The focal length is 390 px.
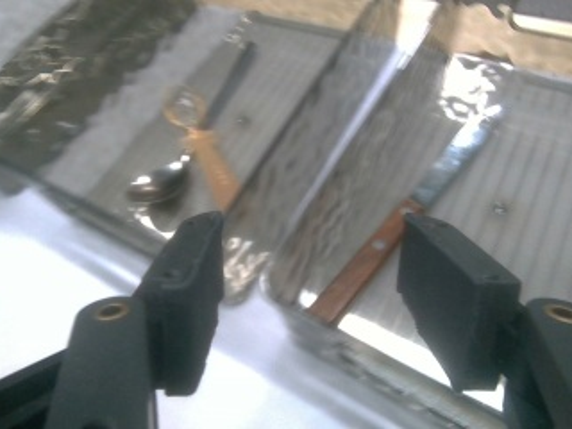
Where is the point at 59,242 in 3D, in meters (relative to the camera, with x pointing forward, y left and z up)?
(0.265, 0.157, -0.019)

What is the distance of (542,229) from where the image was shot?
22.8 cm

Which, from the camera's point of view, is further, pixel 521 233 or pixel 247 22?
pixel 247 22

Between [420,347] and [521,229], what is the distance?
9.5 cm

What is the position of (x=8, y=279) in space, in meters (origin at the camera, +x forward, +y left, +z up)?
(0.254, 0.187, -0.044)

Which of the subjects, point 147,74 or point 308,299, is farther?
point 147,74

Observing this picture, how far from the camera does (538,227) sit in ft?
0.749

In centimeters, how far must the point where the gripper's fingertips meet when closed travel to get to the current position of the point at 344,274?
10.8

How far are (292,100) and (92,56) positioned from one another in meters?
0.163

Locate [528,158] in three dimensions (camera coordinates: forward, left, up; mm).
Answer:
(253, -156, 36)

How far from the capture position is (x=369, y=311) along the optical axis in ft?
0.702

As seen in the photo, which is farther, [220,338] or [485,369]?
[220,338]

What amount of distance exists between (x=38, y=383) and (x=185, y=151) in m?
0.244

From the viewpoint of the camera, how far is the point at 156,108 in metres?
0.314

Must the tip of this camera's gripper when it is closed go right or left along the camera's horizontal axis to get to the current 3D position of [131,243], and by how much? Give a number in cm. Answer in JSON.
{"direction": "left", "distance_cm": 9.9}

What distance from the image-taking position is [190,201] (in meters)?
0.267

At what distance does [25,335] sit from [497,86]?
360 millimetres

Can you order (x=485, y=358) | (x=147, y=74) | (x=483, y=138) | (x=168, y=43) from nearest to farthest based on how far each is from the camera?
(x=485, y=358) < (x=483, y=138) < (x=147, y=74) < (x=168, y=43)

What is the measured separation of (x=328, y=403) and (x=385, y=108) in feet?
0.506

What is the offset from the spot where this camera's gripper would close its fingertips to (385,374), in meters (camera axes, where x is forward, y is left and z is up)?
(0.021, -0.028, -0.048)

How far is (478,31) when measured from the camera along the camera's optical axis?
28.6cm

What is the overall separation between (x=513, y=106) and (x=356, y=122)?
0.360ft

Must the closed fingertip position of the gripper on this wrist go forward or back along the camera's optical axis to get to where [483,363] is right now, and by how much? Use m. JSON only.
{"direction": "back", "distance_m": 0.039}

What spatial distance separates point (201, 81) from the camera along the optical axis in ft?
1.082

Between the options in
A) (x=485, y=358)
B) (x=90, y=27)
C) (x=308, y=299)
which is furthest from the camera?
(x=90, y=27)

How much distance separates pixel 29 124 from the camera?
0.917ft

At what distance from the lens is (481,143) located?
26.3 centimetres
